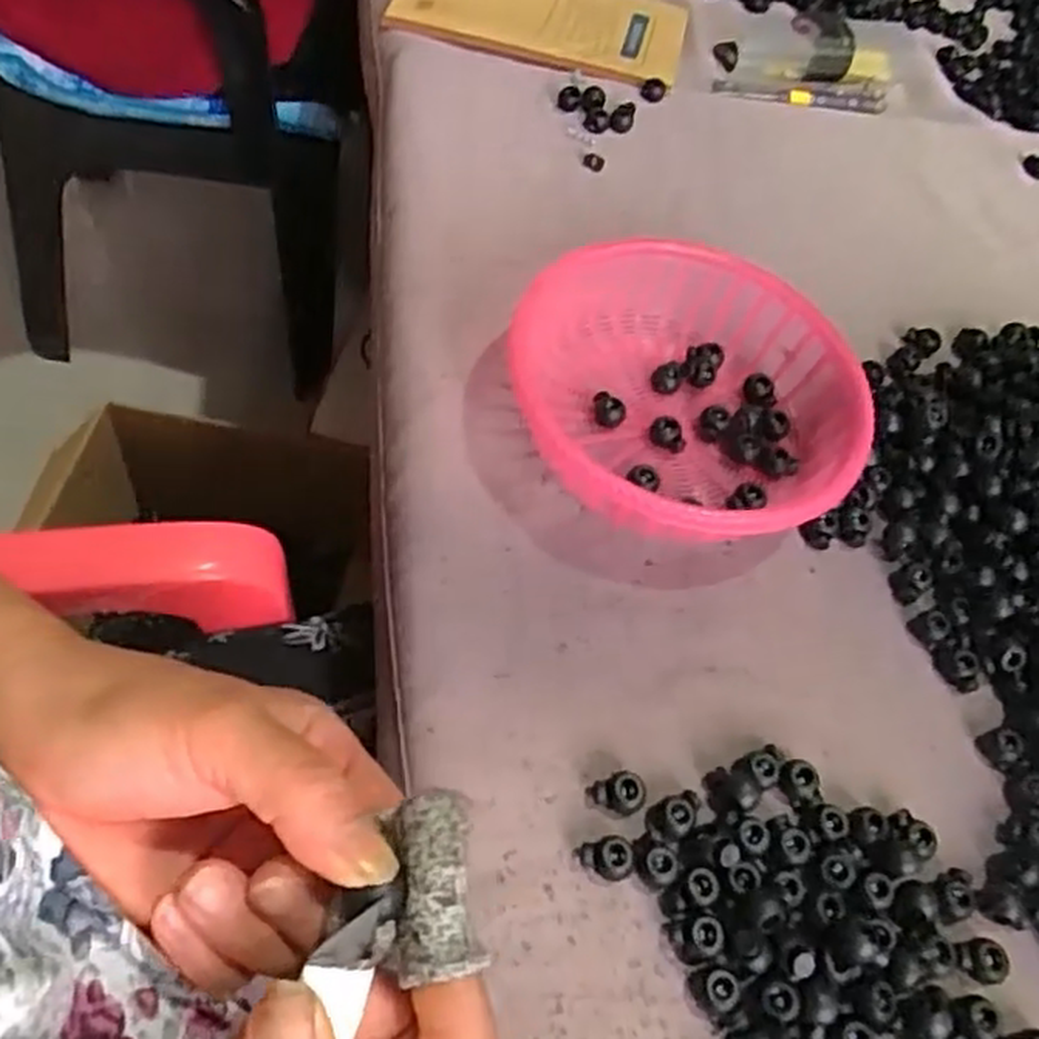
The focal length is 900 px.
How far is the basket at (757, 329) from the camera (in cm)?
42.8
